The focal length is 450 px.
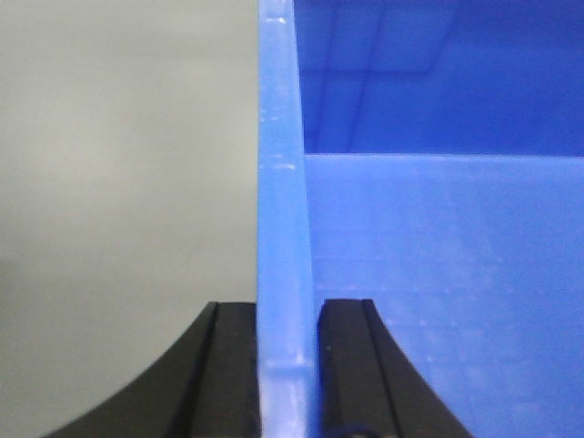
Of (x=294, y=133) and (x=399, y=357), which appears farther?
(x=294, y=133)

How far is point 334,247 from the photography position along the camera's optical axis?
0.309 meters

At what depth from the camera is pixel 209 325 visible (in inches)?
4.17

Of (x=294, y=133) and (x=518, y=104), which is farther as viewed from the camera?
(x=518, y=104)

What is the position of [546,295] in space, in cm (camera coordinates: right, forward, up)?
(17.6, 30.3, -6.5)

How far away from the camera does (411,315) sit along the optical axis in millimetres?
288

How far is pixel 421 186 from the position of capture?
13.34 inches

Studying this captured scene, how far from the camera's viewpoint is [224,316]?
11.0cm

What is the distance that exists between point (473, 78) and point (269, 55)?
173 mm

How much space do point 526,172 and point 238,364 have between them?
0.324 metres

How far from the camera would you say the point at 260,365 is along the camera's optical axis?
0.324 ft

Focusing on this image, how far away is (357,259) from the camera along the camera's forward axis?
0.305m

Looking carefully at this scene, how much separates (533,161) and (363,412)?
33.3 cm

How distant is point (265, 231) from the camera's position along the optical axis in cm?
13.5

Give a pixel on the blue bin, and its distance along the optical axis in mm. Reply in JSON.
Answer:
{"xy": [438, 273], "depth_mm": 305}

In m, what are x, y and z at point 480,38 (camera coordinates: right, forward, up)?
(0.117, 0.268, 0.094)

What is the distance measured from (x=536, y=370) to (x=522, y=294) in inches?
1.91

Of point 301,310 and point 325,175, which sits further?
point 325,175
